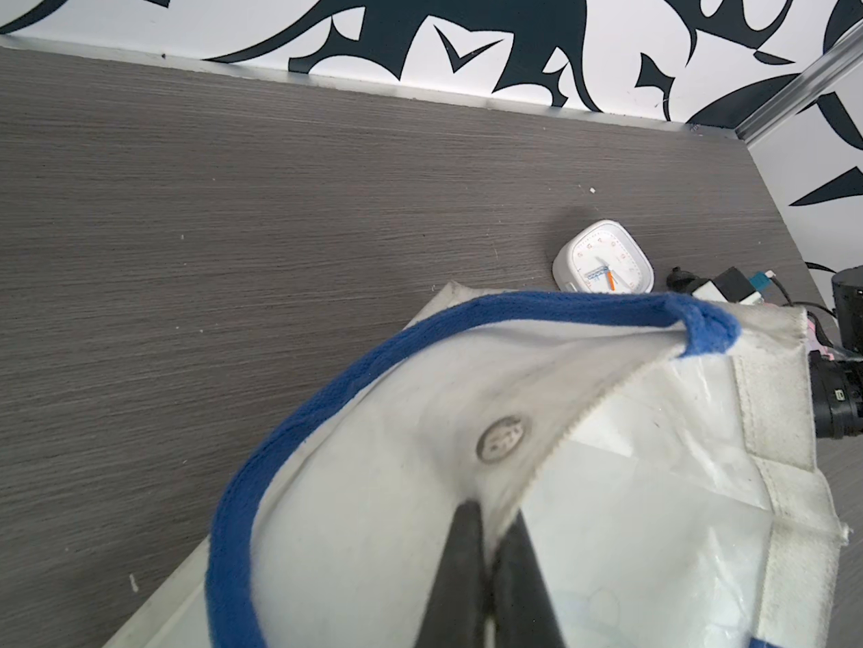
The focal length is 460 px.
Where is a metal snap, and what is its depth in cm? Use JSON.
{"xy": [501, 435], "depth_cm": 10.4}
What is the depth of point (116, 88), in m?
0.38
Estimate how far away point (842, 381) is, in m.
0.35
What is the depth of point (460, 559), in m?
0.08
